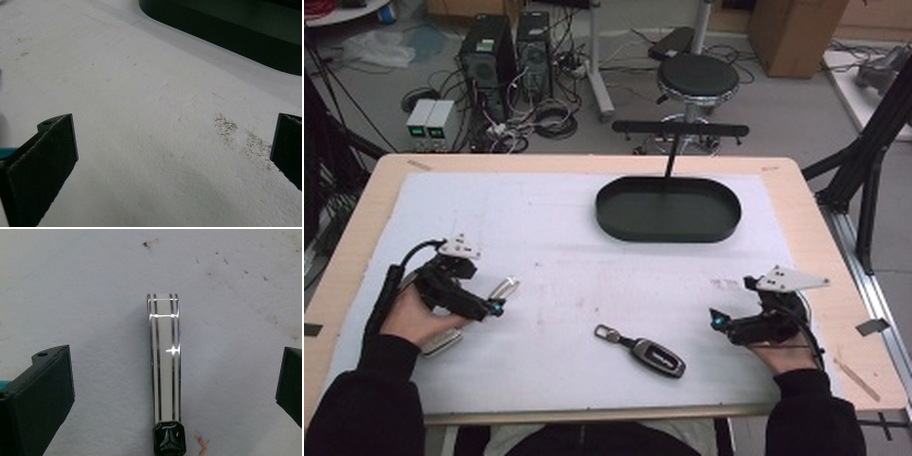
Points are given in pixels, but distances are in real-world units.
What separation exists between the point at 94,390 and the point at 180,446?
0.187ft

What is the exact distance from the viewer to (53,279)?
16.2 centimetres

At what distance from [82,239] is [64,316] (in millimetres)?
63

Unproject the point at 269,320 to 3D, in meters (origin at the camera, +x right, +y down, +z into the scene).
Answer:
(0.079, -0.015, 0.157)

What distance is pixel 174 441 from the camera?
0.12m

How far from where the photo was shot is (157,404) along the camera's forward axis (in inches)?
5.21

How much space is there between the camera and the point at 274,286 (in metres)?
0.17

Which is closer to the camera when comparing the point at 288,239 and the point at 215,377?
the point at 215,377

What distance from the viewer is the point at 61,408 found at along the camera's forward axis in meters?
0.09

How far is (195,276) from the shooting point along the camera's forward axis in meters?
0.17

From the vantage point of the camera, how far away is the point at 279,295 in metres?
0.16

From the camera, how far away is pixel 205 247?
0.18 m

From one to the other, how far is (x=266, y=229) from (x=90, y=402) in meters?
0.18

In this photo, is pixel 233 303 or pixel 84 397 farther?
pixel 233 303

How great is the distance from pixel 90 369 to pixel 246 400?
0.09 m

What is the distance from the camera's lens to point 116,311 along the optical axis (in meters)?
0.15

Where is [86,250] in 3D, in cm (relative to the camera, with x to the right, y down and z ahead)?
(-4.6, -6.6, 17.1)

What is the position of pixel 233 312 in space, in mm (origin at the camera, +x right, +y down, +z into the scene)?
(55, -20, 158)

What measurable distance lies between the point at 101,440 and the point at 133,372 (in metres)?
0.04

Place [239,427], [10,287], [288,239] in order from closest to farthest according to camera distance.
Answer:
1. [239,427]
2. [10,287]
3. [288,239]

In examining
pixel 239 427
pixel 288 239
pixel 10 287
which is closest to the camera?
pixel 239 427

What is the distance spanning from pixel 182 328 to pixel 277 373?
6.4cm

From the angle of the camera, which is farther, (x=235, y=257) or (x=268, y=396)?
(x=235, y=257)
